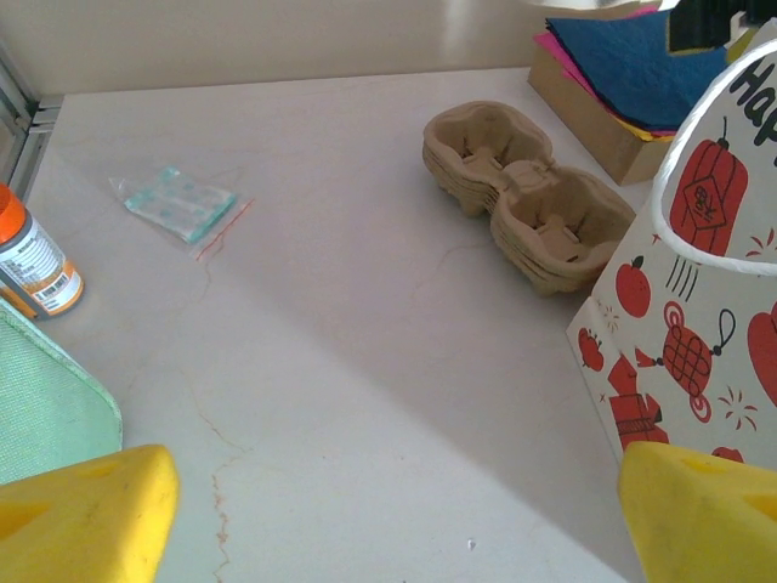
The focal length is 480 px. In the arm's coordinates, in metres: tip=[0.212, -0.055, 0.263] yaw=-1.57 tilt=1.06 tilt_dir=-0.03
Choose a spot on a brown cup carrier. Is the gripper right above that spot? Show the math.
Brown cup carrier: at (560, 224)
Spot straight below the gripper: (376, 576)
Error right in the image ≈ 0.162 m
Error up in the image ≈ 0.275 m
Image right, in the arm's axes = (cos(yaw), sin(yaw)) = (cos(-1.57), sin(-1.57)) = (0.001, -1.000)
Image up, in the arm's axes = (-sin(yaw), cos(yaw)) = (1.000, 0.001)
Move = error right × image right + error up × image up = 0.162 × (0.001, -1.000) + 0.275 × (1.000, 0.001) = (0.275, -0.162) m
Goal = tip + move = (0.212, -0.055) + (0.275, -0.162) = (0.487, -0.217) m
Length of the move = √(0.275² + (-0.162)²) = 0.319 m
Lined up (within 0.02 m)? 0.319 ≥ 0.02, so no
